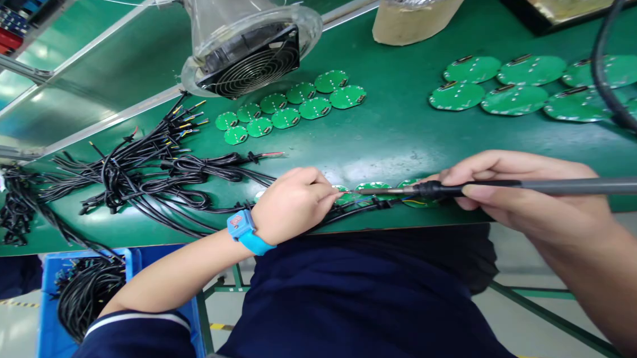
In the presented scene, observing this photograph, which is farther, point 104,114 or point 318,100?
point 104,114

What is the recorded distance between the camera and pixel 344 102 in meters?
0.273

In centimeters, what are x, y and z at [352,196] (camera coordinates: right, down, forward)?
(3.7, 3.0, 25.5)

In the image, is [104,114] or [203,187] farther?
[104,114]

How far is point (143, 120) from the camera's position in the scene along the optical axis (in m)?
0.299

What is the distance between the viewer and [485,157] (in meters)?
0.197

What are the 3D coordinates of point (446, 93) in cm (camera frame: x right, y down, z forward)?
(13.7, -13.1, 26.8)

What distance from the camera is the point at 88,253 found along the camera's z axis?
25.7 centimetres

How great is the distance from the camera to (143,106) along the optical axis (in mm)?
302

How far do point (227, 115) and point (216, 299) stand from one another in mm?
1043

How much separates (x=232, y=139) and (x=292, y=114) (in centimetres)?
11.0

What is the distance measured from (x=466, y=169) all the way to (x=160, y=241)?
43.4 centimetres

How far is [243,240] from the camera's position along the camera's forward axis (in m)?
0.164

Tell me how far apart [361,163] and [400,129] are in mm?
69

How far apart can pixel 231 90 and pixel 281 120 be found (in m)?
0.092

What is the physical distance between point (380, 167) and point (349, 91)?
0.147m

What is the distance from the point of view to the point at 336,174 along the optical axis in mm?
263

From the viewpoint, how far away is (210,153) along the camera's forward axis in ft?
0.909

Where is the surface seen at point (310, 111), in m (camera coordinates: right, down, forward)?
(-0.013, -0.134, 0.274)

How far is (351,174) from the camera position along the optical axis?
26.2cm
